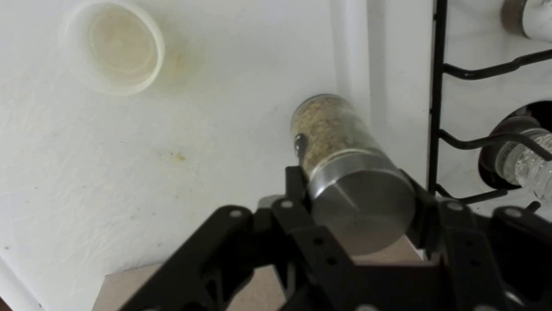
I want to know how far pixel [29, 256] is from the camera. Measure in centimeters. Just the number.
23.6
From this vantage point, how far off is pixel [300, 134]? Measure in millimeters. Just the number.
184
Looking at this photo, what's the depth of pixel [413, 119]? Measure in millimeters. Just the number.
269
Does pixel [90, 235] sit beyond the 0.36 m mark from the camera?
No
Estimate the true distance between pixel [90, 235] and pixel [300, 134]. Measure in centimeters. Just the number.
16.5
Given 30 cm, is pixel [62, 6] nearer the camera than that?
Yes
